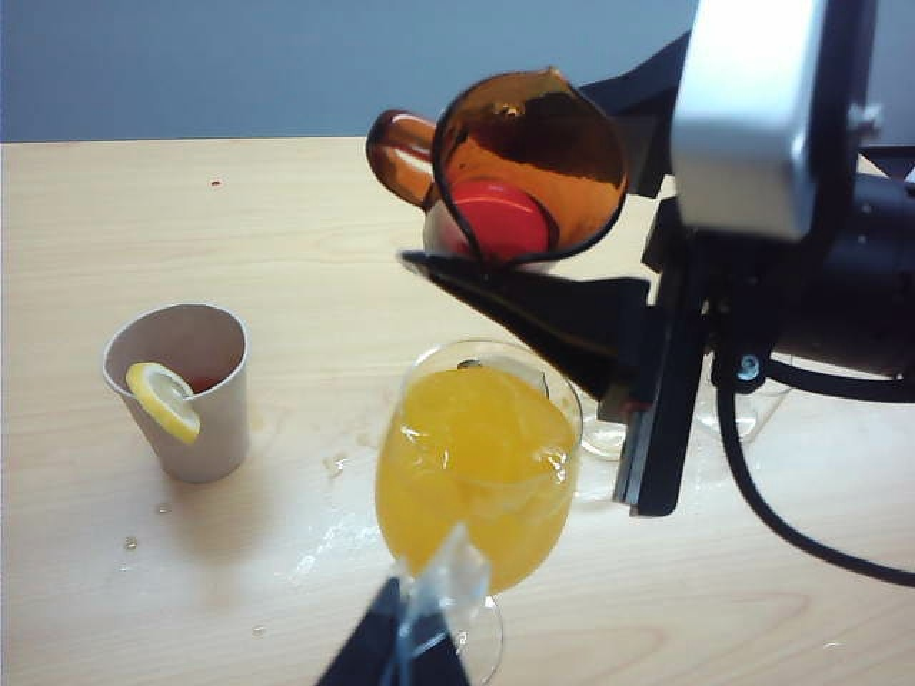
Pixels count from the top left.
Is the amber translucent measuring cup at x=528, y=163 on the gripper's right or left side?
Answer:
right
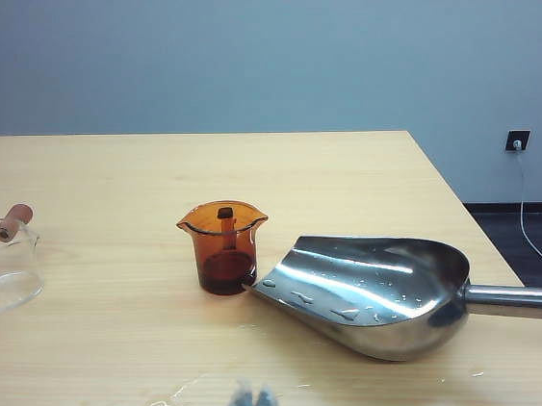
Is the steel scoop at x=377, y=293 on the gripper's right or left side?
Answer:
right
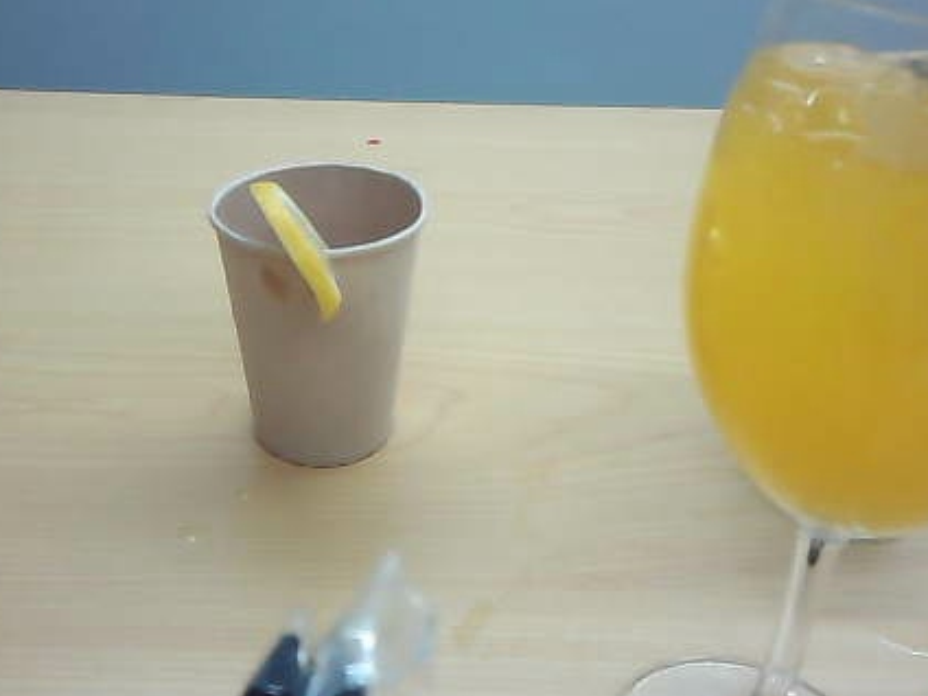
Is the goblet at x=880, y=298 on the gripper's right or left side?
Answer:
right
